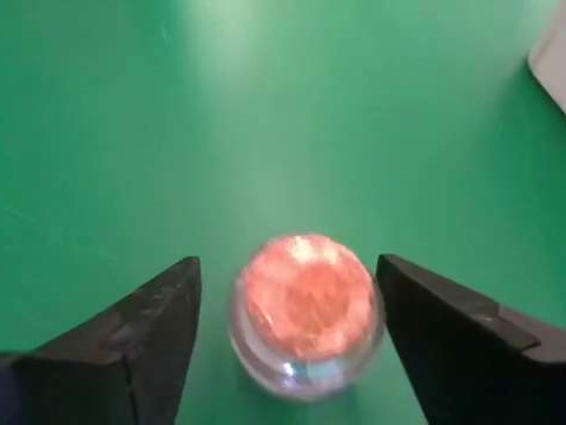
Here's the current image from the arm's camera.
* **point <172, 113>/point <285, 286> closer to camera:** point <285, 286>
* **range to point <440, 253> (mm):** 160
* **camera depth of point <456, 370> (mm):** 74
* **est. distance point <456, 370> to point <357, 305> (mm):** 25
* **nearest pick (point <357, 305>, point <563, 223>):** point <357, 305>
